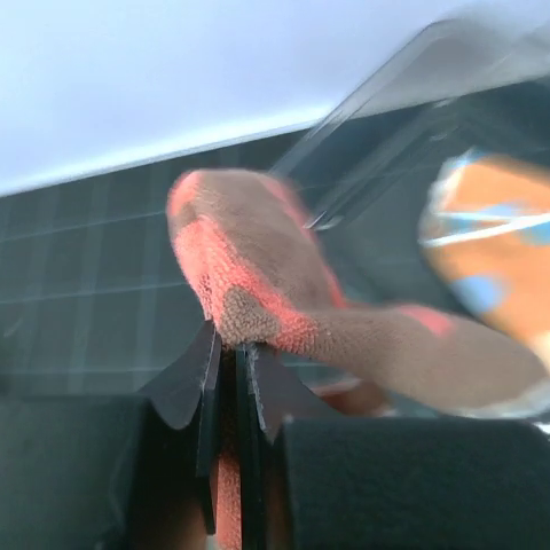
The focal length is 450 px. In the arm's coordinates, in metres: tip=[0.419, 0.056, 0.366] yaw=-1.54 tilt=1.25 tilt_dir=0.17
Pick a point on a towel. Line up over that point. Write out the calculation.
Towel: at (254, 268)
Spot straight below the gripper: (229, 328)
Error right in the picture ≈ 0.011 m
Error up in the picture ≈ 0.018 m
Picture right, in the arm's axes = (cos(yaw), sin(yaw)) = (cos(-1.54), sin(-1.54)) = (0.031, -1.000)
Picture up, in the arm's axes = (-sin(yaw), cos(yaw)) = (1.000, 0.031)
Move = error right × picture right + error up × picture up = 0.011 × (0.031, -1.000) + 0.018 × (1.000, 0.031) = (0.018, -0.010) m
Goal = tip + move = (0.419, 0.056) + (0.018, -0.010) = (0.437, 0.046) m
Length of the move = √(0.018² + (-0.010)²) = 0.021 m
Lined up before moving (within 0.02 m)? 0.021 ≥ 0.02, so no
